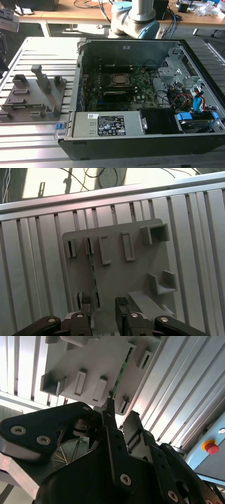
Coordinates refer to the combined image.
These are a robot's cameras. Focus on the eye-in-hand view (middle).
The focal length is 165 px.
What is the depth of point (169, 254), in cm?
33.9
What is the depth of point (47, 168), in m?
1.180
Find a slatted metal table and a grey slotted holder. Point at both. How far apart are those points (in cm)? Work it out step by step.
Slatted metal table: at (15, 263), depth ≈ 34.0 cm
Grey slotted holder: at (134, 275), depth ≈ 33.3 cm
Offset across the image ≈ 24.8 cm
Depth offset = 34.0 − 33.3 = 0.7 cm
Straight-line distance = √(offset across the image² + depth offset²) = √(24.8² + 0.7²) = 24.8 cm
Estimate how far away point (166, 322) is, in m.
0.103
